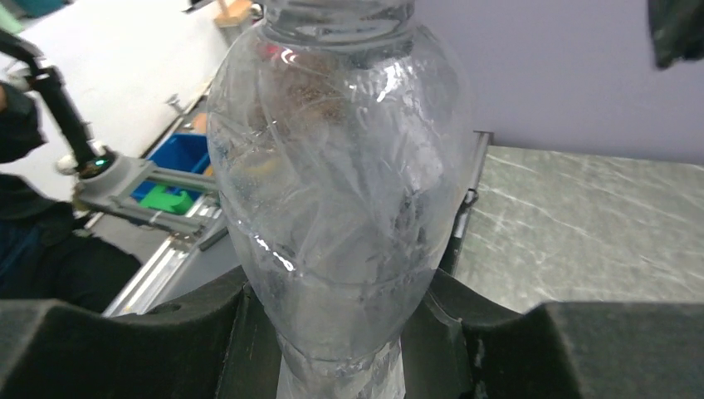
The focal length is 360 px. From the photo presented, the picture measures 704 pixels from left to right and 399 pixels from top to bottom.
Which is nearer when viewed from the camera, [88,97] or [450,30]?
[450,30]

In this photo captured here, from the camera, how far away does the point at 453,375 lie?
5.7 cm

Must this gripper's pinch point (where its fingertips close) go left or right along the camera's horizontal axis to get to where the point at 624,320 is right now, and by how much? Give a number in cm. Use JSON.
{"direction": "right", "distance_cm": 3.0}

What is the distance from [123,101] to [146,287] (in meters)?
2.05

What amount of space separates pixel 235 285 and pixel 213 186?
2.543 feet

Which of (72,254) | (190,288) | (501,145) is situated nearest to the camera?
(190,288)

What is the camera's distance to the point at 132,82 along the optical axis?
2.30 metres

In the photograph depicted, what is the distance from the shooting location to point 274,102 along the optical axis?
87 millimetres

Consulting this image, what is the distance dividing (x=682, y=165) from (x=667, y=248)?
0.19 meters

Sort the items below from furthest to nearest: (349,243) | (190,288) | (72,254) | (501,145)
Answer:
(72,254) > (501,145) > (190,288) > (349,243)

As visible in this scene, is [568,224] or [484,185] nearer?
[568,224]

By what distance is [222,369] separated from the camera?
2.80 inches

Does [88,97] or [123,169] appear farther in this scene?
[88,97]

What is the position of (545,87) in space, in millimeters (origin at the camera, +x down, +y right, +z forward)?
(-198, 337, 643)

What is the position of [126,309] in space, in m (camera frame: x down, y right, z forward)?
(0.208, -0.432, 0.665)

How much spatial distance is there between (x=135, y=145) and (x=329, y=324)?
2.74 metres

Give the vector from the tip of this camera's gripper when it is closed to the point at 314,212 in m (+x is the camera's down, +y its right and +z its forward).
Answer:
(-0.015, -0.005, -0.064)

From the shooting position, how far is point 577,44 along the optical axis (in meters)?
0.57

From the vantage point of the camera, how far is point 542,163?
68.9 centimetres

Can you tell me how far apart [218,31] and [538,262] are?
323.5cm

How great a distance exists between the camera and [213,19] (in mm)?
2949

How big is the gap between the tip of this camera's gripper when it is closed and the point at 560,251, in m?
0.53

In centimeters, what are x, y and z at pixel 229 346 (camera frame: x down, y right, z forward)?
(3.1, -2.7, 7.4)

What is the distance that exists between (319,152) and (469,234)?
1.885ft

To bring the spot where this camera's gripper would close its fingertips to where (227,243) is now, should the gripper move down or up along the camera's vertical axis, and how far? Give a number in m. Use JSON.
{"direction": "down", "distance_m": 0.073}

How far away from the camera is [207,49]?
2911 mm

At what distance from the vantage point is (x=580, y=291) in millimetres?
515
